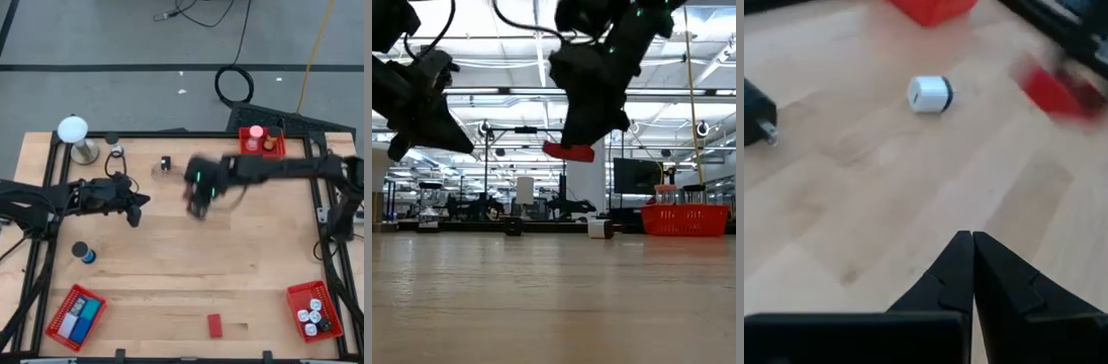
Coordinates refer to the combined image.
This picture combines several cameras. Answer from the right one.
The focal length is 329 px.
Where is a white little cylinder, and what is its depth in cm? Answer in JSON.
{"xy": [932, 93], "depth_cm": 30.3}
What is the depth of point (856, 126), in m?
0.281
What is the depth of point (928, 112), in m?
0.326
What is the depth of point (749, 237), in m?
0.198
